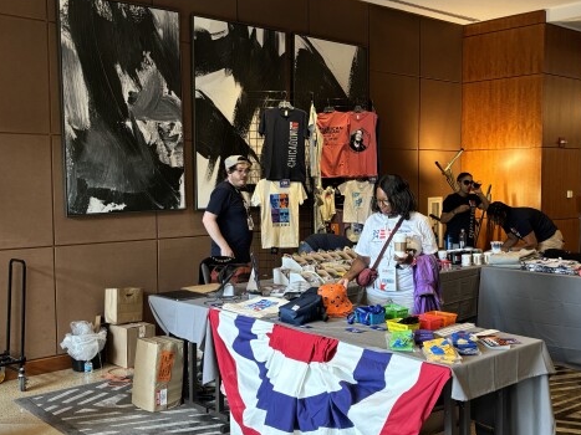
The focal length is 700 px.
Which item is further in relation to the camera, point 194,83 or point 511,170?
point 511,170

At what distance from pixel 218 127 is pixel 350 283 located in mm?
2376

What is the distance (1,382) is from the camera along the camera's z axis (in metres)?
5.39

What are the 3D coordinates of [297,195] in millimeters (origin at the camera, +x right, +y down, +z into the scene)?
(75, -213, 6907)

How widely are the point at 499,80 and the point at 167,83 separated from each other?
4452 mm

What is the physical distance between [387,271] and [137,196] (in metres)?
2.78

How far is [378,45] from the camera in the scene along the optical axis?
8.03 meters

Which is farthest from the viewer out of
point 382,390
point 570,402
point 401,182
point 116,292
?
point 116,292

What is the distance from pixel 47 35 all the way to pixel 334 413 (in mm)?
3916

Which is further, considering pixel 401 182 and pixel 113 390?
pixel 113 390

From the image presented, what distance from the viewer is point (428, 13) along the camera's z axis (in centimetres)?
835

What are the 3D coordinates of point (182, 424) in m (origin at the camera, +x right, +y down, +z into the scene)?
(-0.68, 1.30, 4.41)

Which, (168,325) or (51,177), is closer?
(168,325)

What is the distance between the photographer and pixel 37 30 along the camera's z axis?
5.55m

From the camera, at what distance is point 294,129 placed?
6.90 meters

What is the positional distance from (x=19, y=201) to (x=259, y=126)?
2.37 meters

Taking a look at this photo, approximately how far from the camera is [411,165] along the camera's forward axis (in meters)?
8.42

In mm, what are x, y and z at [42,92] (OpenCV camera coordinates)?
(-1933, -977, 5573)

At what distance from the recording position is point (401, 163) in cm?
831

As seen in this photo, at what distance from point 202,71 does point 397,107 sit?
275cm

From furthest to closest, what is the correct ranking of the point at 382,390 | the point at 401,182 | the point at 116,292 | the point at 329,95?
the point at 329,95 > the point at 116,292 > the point at 401,182 > the point at 382,390

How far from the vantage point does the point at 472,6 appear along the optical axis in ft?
26.5

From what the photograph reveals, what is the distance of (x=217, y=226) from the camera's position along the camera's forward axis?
203 inches
